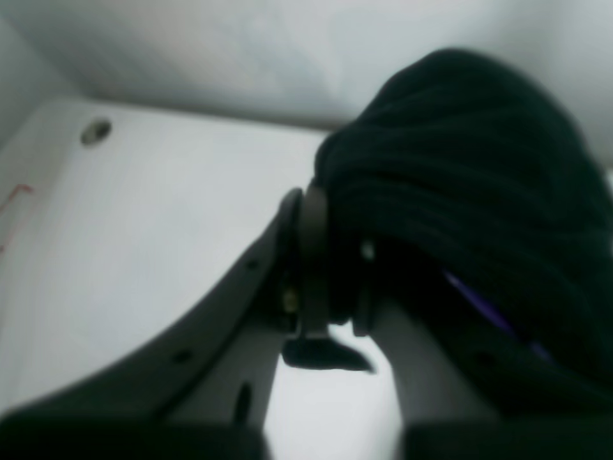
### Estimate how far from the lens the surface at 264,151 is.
55.8 centimetres

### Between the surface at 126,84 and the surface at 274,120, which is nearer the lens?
the surface at 274,120

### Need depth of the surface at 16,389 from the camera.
49.8 centimetres

